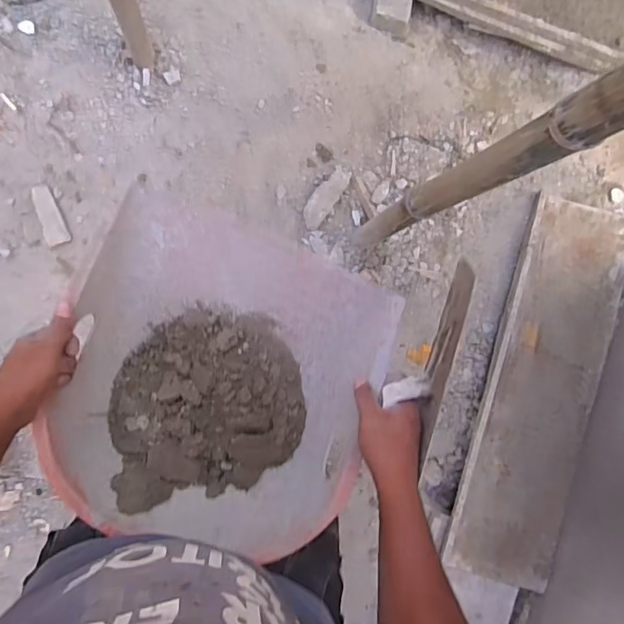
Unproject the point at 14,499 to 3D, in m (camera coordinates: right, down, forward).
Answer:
(-0.767, 0.484, 1.293)

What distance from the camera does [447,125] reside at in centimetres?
147.4

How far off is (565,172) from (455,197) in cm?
81.6

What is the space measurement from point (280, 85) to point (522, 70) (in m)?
0.735

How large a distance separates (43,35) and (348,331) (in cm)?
124.5

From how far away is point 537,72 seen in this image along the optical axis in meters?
1.503

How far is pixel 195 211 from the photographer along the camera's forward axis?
627mm

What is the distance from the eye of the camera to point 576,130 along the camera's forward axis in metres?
0.579

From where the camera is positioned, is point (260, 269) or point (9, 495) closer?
point (260, 269)

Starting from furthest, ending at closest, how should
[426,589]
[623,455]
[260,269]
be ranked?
[623,455], [260,269], [426,589]

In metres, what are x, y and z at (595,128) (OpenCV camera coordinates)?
(0.317, -0.206, 0.562)

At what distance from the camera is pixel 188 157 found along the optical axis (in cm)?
137.2

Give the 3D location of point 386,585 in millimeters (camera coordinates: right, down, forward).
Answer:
(74, 274, 504)

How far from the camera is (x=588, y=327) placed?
142.2 centimetres

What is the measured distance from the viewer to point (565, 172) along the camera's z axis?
4.870 ft

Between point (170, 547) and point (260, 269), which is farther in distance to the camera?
point (260, 269)

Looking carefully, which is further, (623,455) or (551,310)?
(551,310)

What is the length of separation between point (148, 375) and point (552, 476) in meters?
1.212

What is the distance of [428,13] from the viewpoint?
1492 mm

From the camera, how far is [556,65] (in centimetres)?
148.0

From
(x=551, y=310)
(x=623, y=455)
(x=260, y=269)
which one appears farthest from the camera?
(x=551, y=310)

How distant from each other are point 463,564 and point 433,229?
3.079 ft

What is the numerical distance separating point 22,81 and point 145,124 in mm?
314
